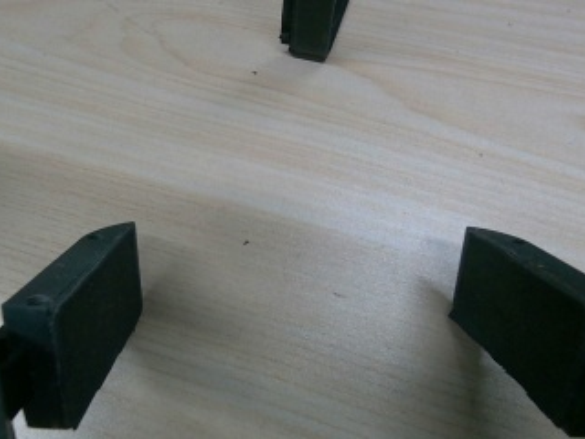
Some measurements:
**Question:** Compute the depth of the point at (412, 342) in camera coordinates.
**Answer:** roughly 100 millimetres

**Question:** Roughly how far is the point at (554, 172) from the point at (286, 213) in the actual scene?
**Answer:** roughly 85 millimetres

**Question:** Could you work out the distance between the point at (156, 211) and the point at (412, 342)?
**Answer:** roughly 78 millimetres

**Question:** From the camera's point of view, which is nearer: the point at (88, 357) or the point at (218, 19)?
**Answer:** the point at (88, 357)

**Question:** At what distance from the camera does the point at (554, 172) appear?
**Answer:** roughly 129 millimetres

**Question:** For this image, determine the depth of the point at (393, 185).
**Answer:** roughly 123 millimetres

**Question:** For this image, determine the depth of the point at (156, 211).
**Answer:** roughly 113 millimetres

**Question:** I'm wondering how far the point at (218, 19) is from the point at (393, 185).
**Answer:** roughly 99 millimetres

